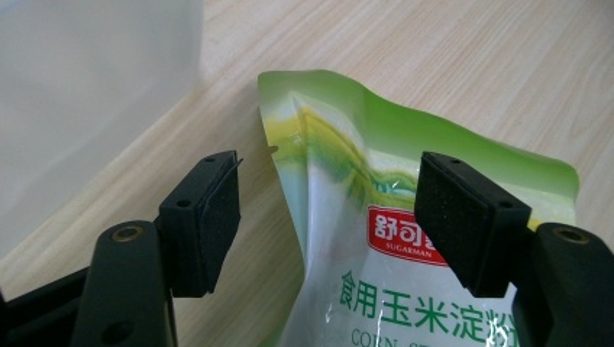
In camera coordinates, the spot at pixel x=141, y=164 has a depth of 12.9 cm.
The straight-line distance between the spot at pixel x=213, y=195 and the spot at pixel x=588, y=32 is 27.2 cm.
Along the camera's viewing axis, the spot at pixel x=277, y=15 is 15.8 cm out.
The range from the camera to the spot at pixel x=213, y=195 is 7.9 cm.
Seen from the camera, the spot at pixel x=258, y=227 lies at a depth of 13.5 cm.
Out of the spot at pixel x=588, y=275 and the spot at pixel x=579, y=195, closest to the camera is the spot at pixel x=588, y=275.
Between the spot at pixel x=141, y=164 and the spot at pixel x=579, y=195, the distance is 23.3 cm.
